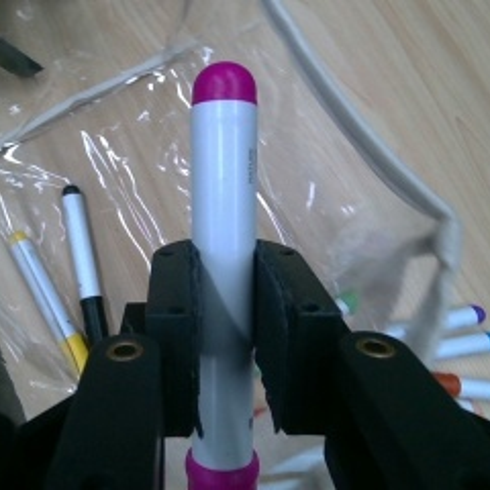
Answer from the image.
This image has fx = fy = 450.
A hand reaching in from which edge of the photo is less likely to knock the yellow marker seen at (37, 278), right or left? Answer in JSON.
Answer:
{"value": "right"}
If you stood behind the lens, would the yellow marker seen at (37, 278) be on your right compared to the magenta-capped marker seen at (223, 82)? Answer in JSON.
Answer:
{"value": "no"}
